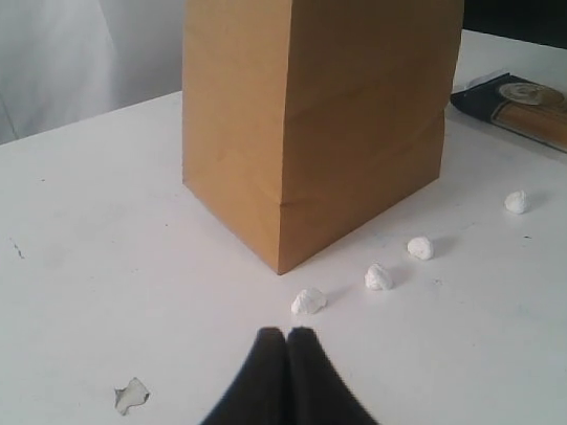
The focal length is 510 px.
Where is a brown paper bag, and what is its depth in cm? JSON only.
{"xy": [315, 98], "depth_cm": 31.9}
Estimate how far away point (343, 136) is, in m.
0.363
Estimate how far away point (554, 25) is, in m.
2.052
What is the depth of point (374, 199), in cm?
43.9
